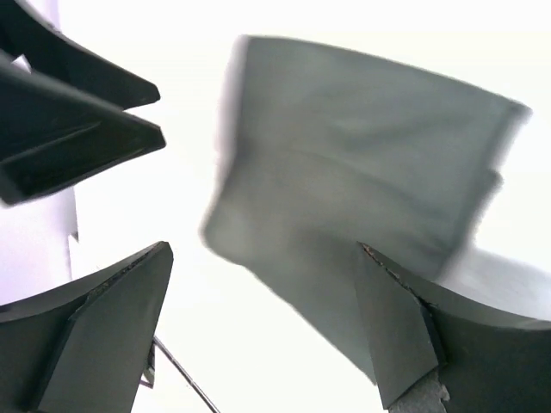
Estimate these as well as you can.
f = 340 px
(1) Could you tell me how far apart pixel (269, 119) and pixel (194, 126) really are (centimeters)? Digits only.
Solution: 12.6
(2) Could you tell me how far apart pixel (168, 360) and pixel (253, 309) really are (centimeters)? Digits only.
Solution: 24.9
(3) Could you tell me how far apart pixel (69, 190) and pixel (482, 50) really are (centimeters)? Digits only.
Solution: 82.1
